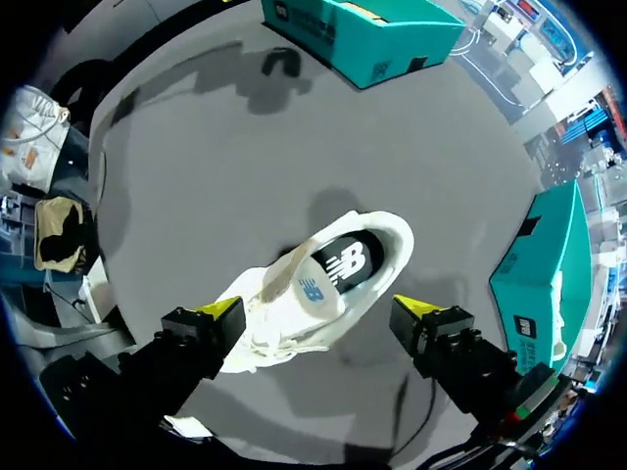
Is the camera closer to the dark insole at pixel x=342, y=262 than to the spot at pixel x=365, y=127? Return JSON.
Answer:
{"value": true}
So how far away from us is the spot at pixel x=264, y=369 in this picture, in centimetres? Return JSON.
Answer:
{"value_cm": 24.3}
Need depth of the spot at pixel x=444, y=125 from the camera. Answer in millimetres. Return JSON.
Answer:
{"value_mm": 297}
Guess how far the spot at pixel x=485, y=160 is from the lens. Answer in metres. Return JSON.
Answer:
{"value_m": 0.290}
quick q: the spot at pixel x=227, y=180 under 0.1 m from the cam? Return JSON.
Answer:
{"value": false}
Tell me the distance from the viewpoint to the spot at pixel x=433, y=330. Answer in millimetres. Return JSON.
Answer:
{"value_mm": 62}
